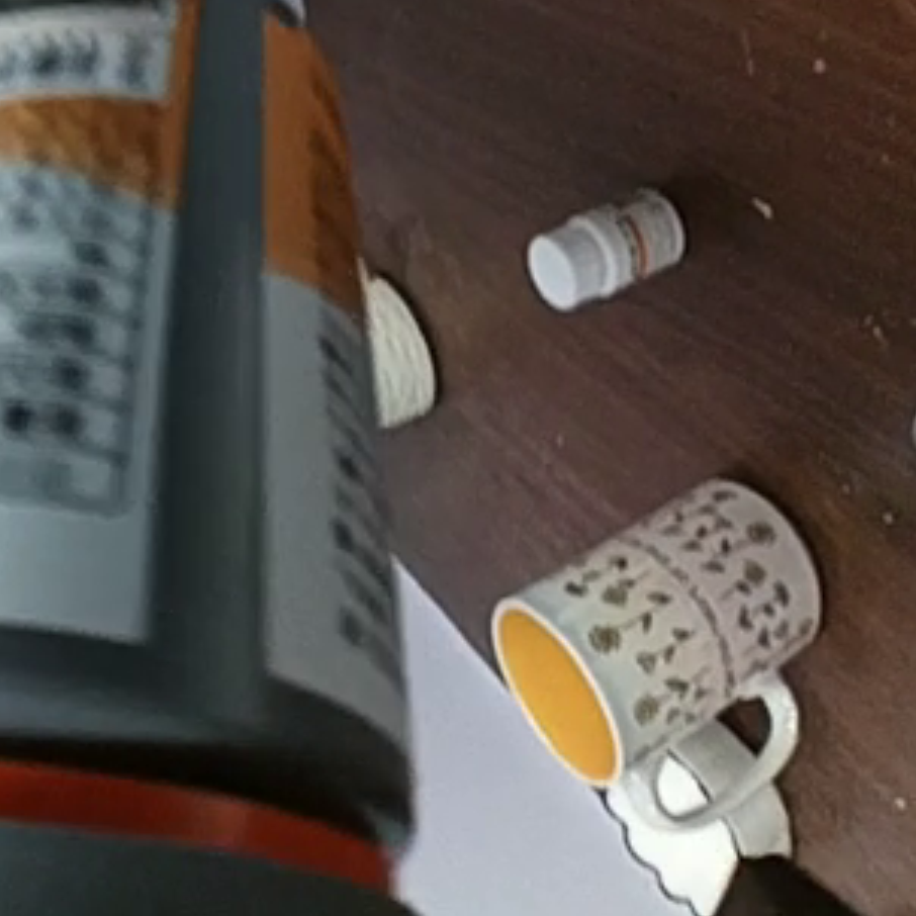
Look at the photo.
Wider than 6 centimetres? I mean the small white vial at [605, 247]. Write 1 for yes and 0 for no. 0
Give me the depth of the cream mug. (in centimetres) 36.2 centimetres
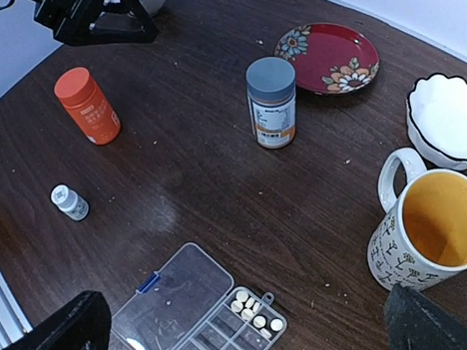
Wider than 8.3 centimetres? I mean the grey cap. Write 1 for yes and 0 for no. 0
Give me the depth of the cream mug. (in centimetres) 29.3 centimetres
